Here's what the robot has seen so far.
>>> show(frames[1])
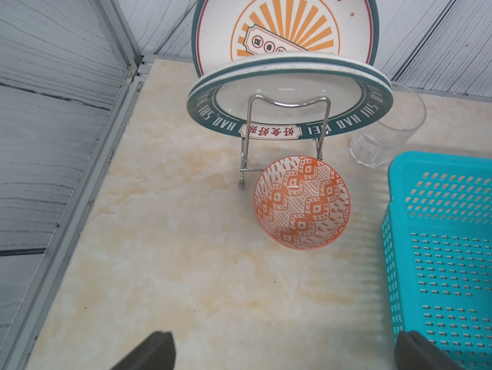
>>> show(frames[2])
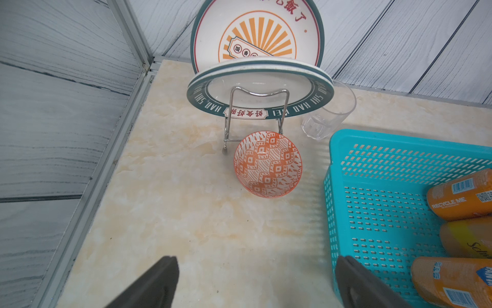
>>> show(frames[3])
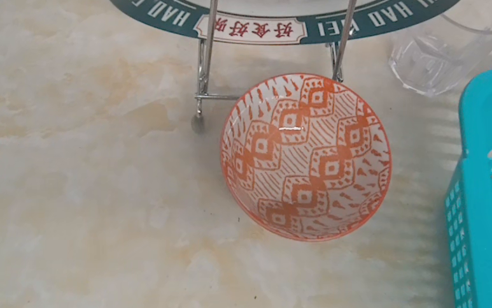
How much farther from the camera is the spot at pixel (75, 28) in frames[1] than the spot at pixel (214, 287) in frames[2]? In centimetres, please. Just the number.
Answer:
13.9
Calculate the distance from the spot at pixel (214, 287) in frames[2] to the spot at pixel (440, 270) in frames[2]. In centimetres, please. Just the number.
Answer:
32.9
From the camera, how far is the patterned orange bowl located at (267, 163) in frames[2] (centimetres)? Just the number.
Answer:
33.3
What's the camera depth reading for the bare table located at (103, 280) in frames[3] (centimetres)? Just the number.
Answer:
29.7
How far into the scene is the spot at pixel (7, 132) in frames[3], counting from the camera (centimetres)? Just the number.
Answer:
33.7
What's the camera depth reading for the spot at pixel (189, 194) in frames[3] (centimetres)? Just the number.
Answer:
32.4
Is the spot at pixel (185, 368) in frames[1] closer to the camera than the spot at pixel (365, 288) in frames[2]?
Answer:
No
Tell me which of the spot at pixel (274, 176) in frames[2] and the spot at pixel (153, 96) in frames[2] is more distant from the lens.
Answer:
spot at pixel (153, 96) in frames[2]
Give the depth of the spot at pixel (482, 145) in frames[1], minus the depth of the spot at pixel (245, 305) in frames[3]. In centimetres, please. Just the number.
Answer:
7.1
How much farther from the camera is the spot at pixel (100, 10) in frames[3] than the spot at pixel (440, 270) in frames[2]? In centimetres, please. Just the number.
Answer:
14.2
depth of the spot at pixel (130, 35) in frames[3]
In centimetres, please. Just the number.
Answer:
37.8
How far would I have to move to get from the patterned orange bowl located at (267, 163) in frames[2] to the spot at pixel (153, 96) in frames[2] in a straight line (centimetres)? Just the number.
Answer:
29.3
